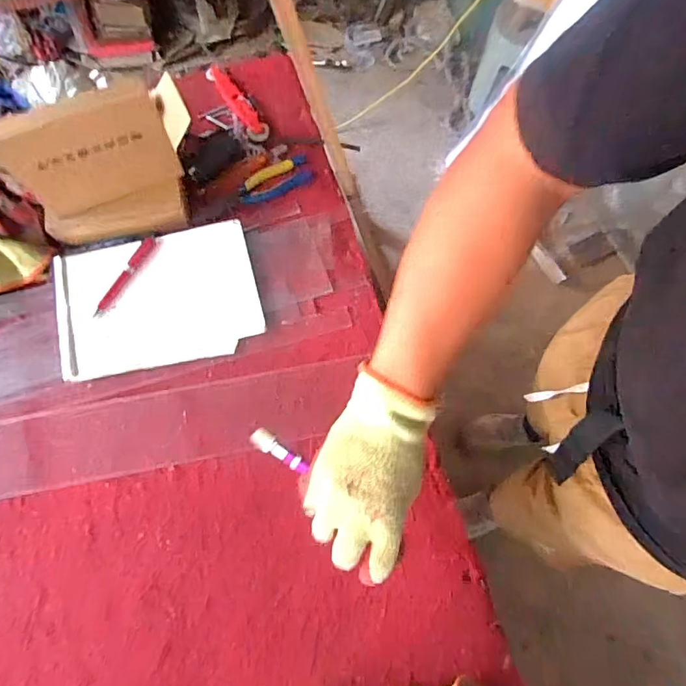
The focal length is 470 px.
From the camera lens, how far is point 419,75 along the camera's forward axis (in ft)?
6.137

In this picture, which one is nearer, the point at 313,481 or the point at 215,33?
the point at 313,481

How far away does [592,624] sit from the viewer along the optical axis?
1227 millimetres

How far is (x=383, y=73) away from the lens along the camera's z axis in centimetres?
197.3

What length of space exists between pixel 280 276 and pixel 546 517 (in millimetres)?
523

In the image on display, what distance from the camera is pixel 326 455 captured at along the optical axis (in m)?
0.433

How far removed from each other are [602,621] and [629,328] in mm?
1220

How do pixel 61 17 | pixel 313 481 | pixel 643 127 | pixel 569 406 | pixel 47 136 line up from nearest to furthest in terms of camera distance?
1. pixel 643 127
2. pixel 313 481
3. pixel 47 136
4. pixel 569 406
5. pixel 61 17

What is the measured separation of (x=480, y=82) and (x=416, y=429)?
177.3 centimetres

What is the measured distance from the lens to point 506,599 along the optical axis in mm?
1297

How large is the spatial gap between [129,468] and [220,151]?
48.4 centimetres

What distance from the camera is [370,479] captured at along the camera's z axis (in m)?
0.410

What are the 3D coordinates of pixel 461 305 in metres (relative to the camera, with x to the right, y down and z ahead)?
(0.095, -0.029, 0.370)

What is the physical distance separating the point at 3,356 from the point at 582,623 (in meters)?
1.450

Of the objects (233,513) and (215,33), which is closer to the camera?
(233,513)

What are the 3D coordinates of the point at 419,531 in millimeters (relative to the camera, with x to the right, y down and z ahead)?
(88, 218, 534)

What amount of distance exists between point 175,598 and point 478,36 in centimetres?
222.3

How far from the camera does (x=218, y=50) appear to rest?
82.41 inches

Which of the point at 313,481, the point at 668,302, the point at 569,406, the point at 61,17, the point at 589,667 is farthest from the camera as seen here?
the point at 61,17

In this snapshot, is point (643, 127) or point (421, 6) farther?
point (421, 6)

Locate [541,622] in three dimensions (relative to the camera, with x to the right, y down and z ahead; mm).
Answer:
(537, 757, 1247)

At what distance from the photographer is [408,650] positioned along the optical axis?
1.639ft

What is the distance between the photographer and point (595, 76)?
0.271 meters
